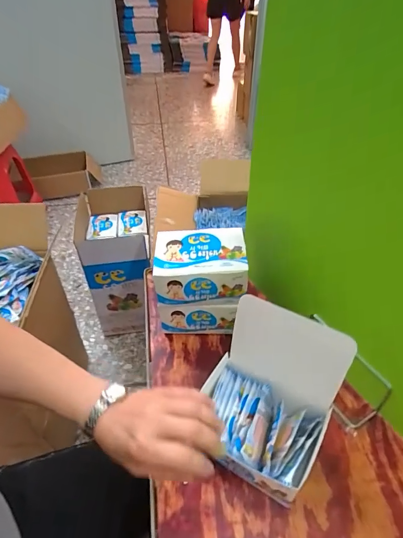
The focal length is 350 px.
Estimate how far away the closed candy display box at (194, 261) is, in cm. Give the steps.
Opposite edges: (152, 265), (248, 266)
Physical size ≈ 15.3 cm
Size in the image = √((248 - 152)² + (266 - 265)²) = 96 px
Depth = focal length × physical size / size in the image = 350 × 15.3 / 96 = 55.8 cm
